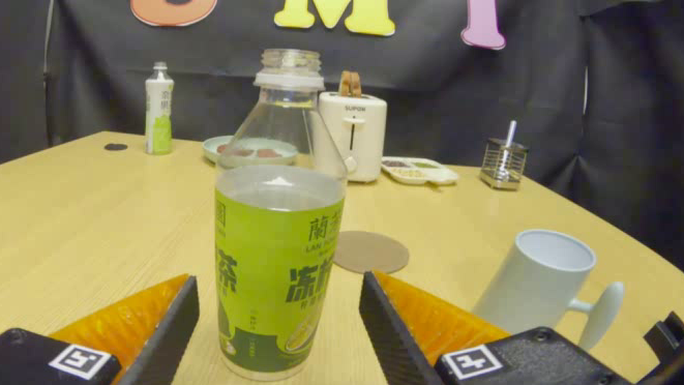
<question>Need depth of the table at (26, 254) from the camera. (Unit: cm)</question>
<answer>About 21.9 centimeters</answer>
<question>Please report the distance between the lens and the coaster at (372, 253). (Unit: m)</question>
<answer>About 0.370 meters</answer>
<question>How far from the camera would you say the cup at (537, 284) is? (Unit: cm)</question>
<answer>About 18.2 centimeters</answer>
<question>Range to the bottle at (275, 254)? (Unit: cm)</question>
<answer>About 14.0 centimeters</answer>
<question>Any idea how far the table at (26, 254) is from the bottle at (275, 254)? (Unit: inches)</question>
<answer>About 11.8 inches</answer>
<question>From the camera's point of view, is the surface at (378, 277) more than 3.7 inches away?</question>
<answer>Yes</answer>
